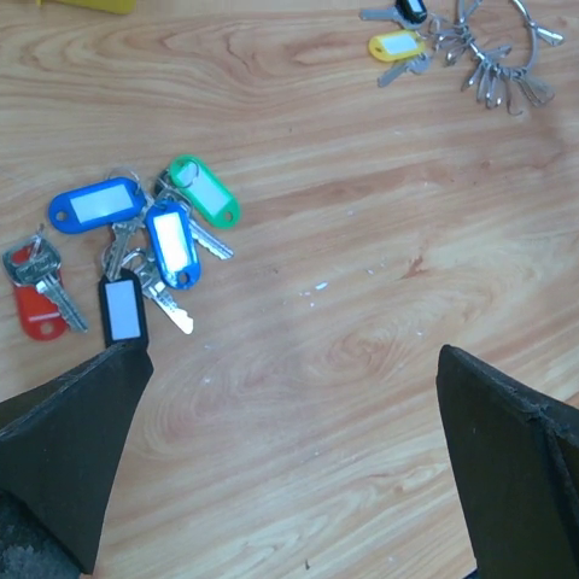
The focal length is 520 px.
Query: Counting pixel columns from the left edge, does the yellow-tagged key at pixel column 399, row 45 sit in a higher-numbered column than the silver key at pixel column 155, row 288?
Result: yes
Query: Which way, left or right, should the view swing so the shot moves off the yellow-tagged key at pixel column 399, row 45 and onto the silver key at pixel column 155, row 288?
Result: left
Query: A caption banner slides in from one edge of the photo. From which edge, bottom or top, must it come to cover the black-tagged key at pixel column 122, row 308 before the yellow-tagged key at pixel column 399, row 45?
Result: bottom
Query: Pushed sideways the short way to the frame's border, which border does the black-tagged key at pixel column 122, row 308 hit, right or left?
Result: left
